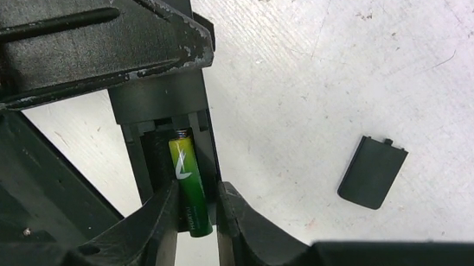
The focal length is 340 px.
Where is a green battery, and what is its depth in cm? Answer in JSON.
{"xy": [181, 146], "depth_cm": 14.1}
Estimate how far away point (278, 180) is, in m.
0.296
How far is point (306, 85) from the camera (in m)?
0.276
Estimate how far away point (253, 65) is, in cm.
27.6
